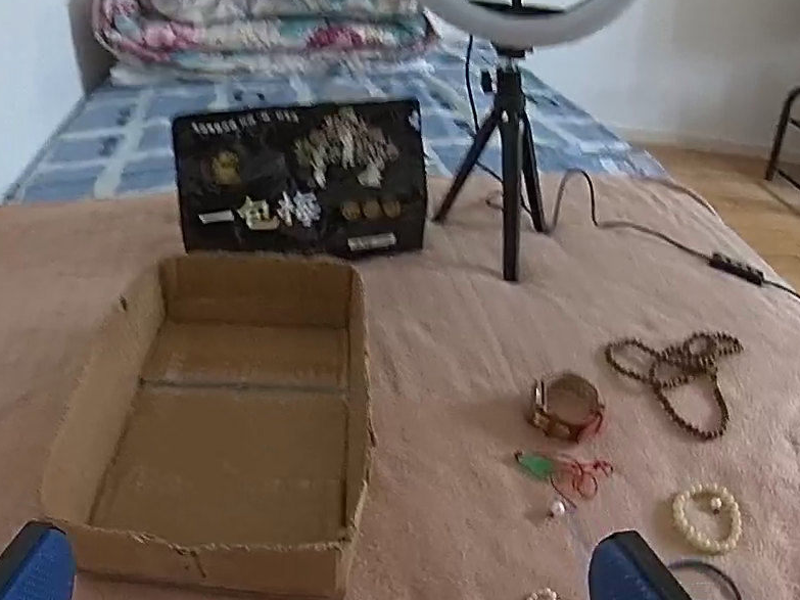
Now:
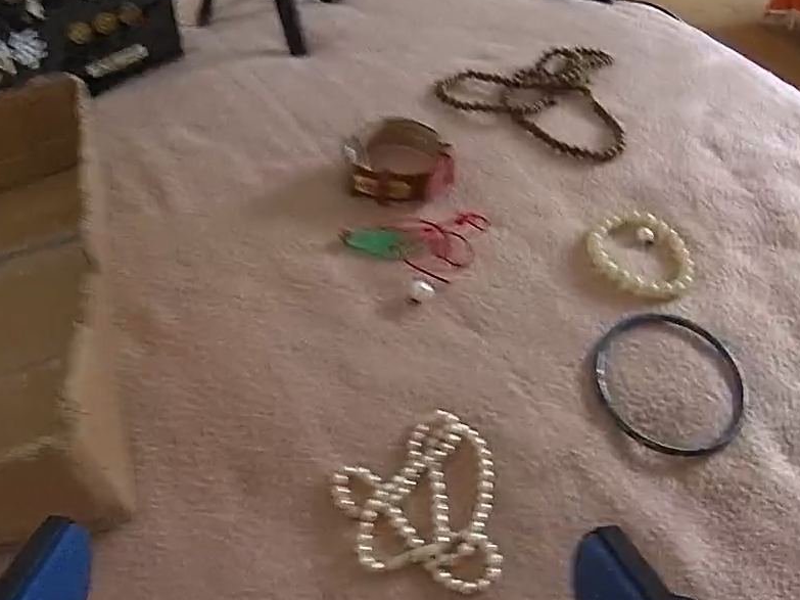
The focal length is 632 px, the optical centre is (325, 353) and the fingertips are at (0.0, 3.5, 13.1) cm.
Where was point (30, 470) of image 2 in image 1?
[315, 558]
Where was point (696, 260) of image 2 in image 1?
[745, 529]
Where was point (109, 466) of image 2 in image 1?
[347, 567]
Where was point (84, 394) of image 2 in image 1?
[358, 522]
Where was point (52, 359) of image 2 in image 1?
[308, 479]
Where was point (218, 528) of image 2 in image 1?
out of view
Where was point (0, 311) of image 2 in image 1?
[264, 427]
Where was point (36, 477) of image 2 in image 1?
[314, 563]
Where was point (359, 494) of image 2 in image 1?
out of view
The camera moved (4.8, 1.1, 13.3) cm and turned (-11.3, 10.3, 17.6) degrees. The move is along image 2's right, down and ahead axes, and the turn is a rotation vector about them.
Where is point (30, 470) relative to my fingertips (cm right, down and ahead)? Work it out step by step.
Match in image 1: (315, 558)
Lens distortion: too large to triangulate
Depth by eye: about 16.5 cm
Right of the camera: about -8.5 cm
Down from the camera: about 3.4 cm
From the fingertips = (right, down, depth) - fingertips = (-8.5, 3.4, 16.5) - (0.0, 3.5, 13.1) = (-8.5, -0.1, 3.4) cm
Is that point where the fingertips would close? no
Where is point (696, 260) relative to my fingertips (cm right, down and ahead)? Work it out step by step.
Match in image 1: (745, 529)
Lens distortion: too large to triangulate
Depth by eye: about 27.3 cm
Right of the camera: about 18.5 cm
Down from the camera: about -4.7 cm
From the fingertips = (right, down, depth) - fingertips = (18.5, -4.7, 27.3) - (0.0, 3.5, 13.1) = (18.5, -8.2, 14.2) cm
Is that point where the fingertips would close? no
